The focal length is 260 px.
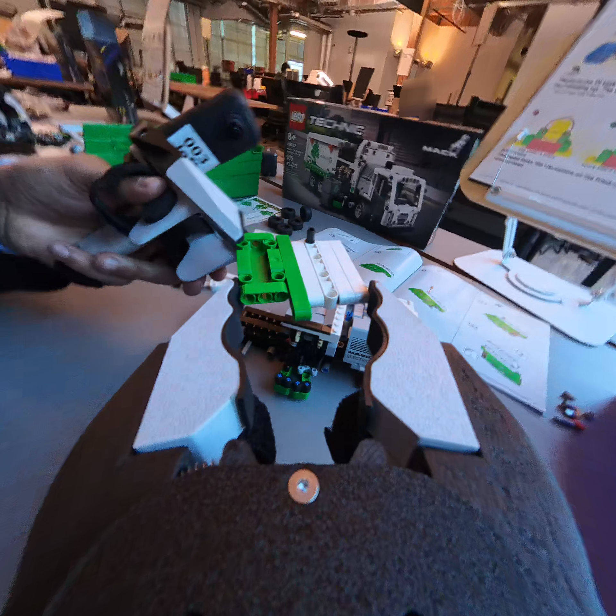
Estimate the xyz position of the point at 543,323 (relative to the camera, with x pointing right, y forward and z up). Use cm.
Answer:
(33.0, 36.1, -2.1)

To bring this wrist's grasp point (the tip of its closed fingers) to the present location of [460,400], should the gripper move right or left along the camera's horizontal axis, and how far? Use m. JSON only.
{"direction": "right", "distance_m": 0.042}

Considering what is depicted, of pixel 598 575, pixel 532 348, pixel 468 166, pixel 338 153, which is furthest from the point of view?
pixel 338 153

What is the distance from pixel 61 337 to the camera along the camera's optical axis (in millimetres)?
242

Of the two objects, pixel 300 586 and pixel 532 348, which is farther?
pixel 532 348

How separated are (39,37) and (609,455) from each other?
3689 millimetres

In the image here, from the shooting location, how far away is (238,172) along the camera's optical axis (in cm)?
54.6

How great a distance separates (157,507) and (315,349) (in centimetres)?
17.7

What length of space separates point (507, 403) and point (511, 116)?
0.400m

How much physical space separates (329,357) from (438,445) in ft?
0.643

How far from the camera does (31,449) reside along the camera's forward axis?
0.172 m

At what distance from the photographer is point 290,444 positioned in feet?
0.644

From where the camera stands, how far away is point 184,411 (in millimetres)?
68

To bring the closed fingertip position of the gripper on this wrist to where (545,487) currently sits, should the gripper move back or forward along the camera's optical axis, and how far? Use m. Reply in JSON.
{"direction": "back", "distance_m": 0.100}

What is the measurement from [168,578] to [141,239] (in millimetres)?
158

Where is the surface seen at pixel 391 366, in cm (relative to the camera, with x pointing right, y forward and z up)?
(2.6, 8.0, -1.8)

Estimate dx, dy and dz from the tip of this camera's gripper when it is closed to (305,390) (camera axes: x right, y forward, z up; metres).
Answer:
(-0.001, 0.064, -0.084)

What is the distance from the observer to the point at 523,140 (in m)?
0.357

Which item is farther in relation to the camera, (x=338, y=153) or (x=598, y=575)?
(x=338, y=153)

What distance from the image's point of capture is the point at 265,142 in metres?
4.107

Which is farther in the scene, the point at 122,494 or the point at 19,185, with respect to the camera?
the point at 19,185

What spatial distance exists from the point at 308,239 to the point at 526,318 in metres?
0.374

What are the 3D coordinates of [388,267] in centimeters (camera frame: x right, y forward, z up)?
(11.8, 38.0, 5.9)

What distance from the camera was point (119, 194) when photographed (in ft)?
0.551

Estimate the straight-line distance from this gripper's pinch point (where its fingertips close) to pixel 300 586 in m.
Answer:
0.127

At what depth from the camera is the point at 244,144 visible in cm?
23.9

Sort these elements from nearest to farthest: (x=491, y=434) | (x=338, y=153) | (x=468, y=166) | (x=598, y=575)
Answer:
(x=491, y=434) → (x=598, y=575) → (x=468, y=166) → (x=338, y=153)
